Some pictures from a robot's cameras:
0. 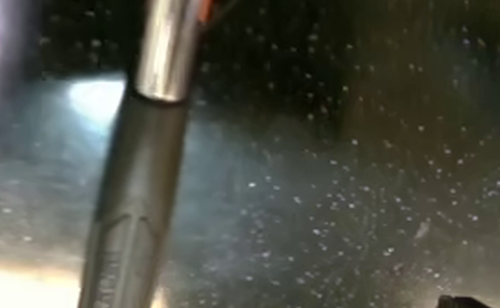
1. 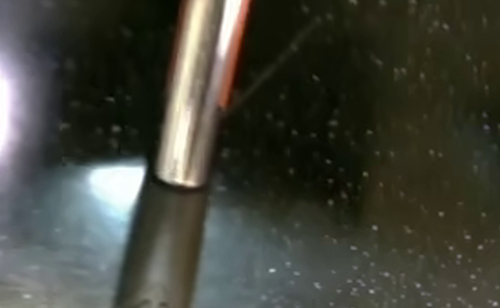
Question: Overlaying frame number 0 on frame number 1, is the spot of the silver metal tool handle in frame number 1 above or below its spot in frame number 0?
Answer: Below

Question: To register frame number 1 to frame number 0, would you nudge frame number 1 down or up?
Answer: Up

